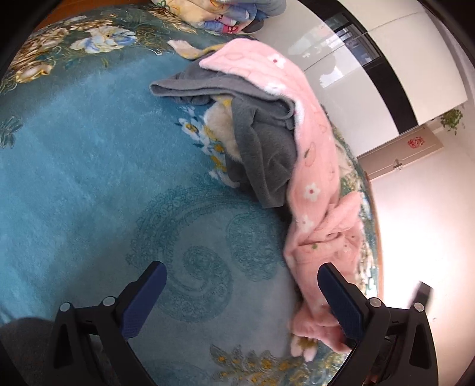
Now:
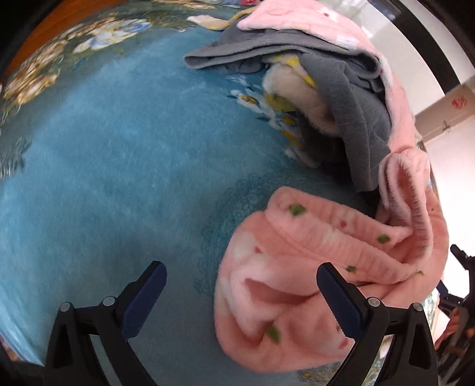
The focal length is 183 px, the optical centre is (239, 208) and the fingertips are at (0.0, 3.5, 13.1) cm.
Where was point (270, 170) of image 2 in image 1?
[194, 185]
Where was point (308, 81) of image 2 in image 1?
[231, 119]
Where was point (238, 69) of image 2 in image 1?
[189, 101]
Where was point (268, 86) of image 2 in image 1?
[206, 120]
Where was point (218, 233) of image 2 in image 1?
[147, 223]
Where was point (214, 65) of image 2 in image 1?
[171, 96]
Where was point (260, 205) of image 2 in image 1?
[181, 208]
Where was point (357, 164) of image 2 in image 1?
[256, 184]
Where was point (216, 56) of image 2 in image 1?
[174, 89]
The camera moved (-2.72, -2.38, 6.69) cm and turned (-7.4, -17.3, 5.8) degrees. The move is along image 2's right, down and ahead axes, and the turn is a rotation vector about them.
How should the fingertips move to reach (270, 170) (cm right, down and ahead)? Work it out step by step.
Same point in image 1: (194, 185)
Lens distortion: too large to triangulate
Depth ≈ 20.0 cm
Right of the camera = (x - centre x) * depth / focal length = (270 - 239) * 20.0 / 183 = 3.4 cm
Down from the camera = (y - centre y) * depth / focal length = (170 - 208) * 20.0 / 183 = -4.2 cm
Offset = (right, down, depth) - fingertips = (3.4, -4.2, 20.0) - (0.0, 3.5, 13.1) = (3.4, -7.7, 6.9) cm
Between the fingers? no
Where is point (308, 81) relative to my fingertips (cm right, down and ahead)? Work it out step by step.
Same point in image 1: (231, 119)
Lens distortion: too large to triangulate
Depth ≈ 14.5 cm
Right of the camera ≈ 7.1 cm
Down from the camera ≈ -13.2 cm
Offset = (right, down, depth) - fingertips = (7.1, -13.2, 14.5) - (0.0, 3.5, 13.1) = (7.1, -16.7, 1.4) cm
Between the fingers? no
